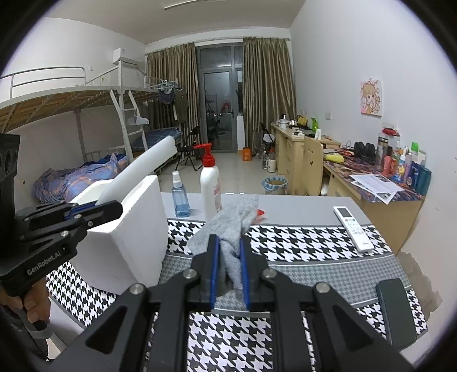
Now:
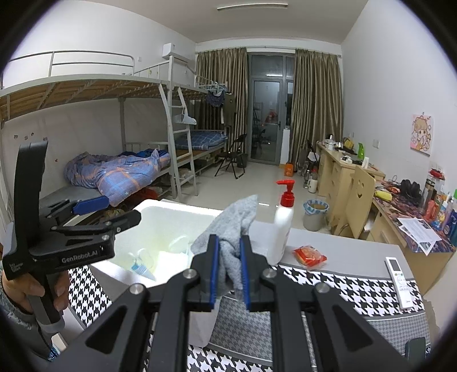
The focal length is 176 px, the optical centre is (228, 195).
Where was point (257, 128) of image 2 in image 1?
[212, 120]
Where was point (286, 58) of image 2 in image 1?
[235, 47]
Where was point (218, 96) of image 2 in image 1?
[168, 93]
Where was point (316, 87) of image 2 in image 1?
[266, 72]
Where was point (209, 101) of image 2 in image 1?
[160, 99]
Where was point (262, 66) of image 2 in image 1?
[211, 58]
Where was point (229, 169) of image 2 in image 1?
[188, 163]
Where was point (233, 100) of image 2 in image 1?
[184, 96]
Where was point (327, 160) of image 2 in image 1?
[281, 138]
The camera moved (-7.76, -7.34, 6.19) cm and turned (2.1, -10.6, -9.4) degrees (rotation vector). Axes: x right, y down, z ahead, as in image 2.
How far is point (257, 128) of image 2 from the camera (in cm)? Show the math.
Same point in image 1: (212, 120)
Lens distortion: too large to triangulate
Depth by eye ~ 375.5 cm
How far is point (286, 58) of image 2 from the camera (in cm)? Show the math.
Same point in image 1: (235, 47)
Lens distortion: too large to triangulate
Depth by eye ~ 283.1 cm
